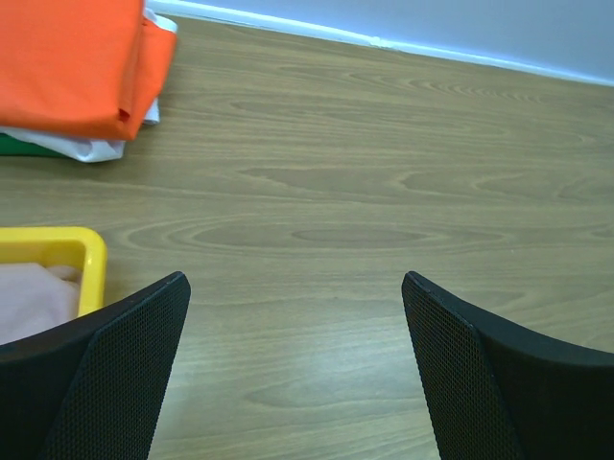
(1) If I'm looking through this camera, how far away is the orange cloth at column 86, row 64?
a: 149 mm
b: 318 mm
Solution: b
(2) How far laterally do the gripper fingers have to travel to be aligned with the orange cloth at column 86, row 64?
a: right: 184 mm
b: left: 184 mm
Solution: b
